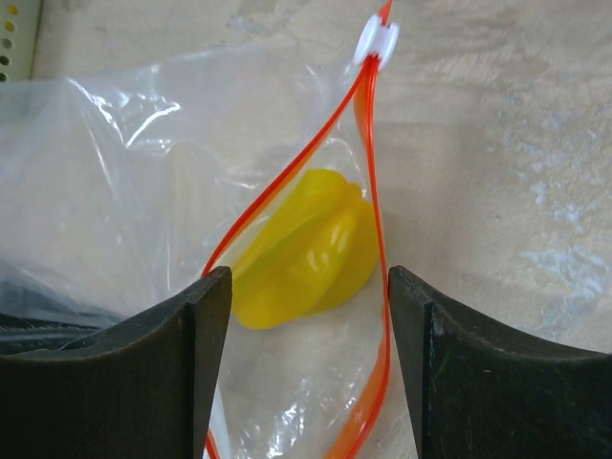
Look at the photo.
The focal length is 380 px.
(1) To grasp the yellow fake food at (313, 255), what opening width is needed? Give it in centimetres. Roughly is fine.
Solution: Somewhere near 5 centimetres.
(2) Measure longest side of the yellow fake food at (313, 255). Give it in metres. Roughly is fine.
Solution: Maybe 0.08 metres.
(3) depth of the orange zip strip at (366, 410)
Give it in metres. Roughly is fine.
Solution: 0.19 metres from the camera.
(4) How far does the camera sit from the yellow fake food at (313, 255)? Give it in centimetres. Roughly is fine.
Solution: It's roughly 16 centimetres from the lens.
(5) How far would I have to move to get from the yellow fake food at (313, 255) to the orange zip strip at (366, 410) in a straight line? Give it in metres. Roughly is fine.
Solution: 0.09 metres
